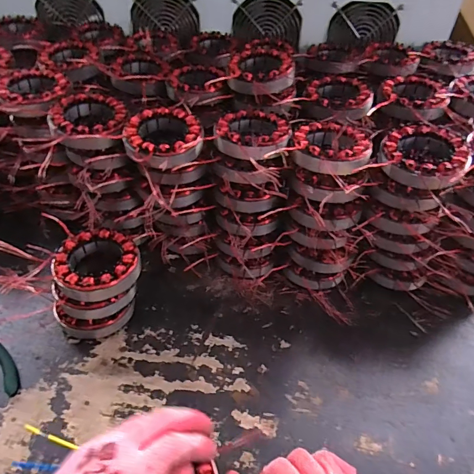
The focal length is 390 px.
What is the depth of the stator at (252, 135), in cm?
45.1
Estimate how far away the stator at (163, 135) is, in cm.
44.3
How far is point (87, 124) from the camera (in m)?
0.438
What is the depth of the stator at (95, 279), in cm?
42.6
